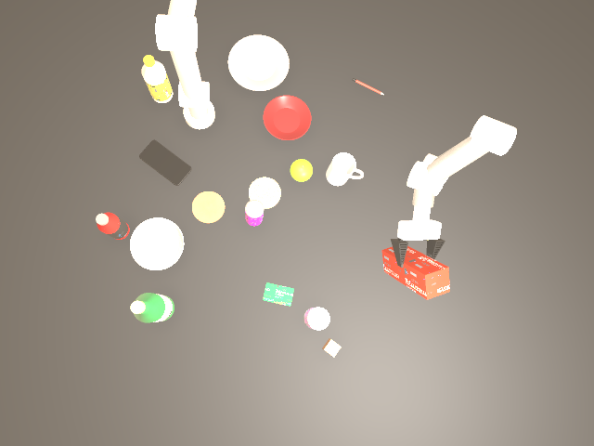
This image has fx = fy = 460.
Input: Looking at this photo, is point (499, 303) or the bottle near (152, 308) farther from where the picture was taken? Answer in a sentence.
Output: Given point (499, 303) and the bottle near (152, 308), the farther one from the lens is point (499, 303).
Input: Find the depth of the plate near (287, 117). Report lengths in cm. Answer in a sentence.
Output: From the viewpoint of this photo, the plate near (287, 117) is 150 cm away.
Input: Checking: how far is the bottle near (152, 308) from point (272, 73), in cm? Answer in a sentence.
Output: The direct distance between the bottle near (152, 308) and point (272, 73) works out to 85 cm.
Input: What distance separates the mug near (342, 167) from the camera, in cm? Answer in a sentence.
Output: Along the camera's viewing axis, the mug near (342, 167) is 149 cm out.
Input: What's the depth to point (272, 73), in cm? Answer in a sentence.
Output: The range from the camera to point (272, 73) is 152 cm.
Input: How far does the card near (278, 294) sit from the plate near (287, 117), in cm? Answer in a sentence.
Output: The actual distance between the plate near (287, 117) and the card near (278, 294) is close to 56 cm.
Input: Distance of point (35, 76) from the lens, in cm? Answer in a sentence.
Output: The camera's distance to point (35, 76) comes out to 145 cm.
